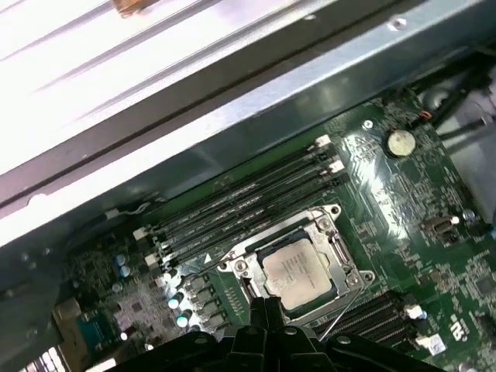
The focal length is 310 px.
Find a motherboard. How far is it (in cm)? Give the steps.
Location: (352, 222)
Edge pixels: (119, 225), (489, 233)
Span in pixels = sqrt((489 - 119)^2 + (233 - 225)^2) = 370 px
Real span ≈ 27.9 cm
Depth = focal length * real span / span in pixels = 310 * 27.9 / 370 = 23.4 cm
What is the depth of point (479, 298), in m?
0.23
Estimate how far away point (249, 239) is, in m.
0.23
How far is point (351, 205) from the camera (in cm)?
23.4
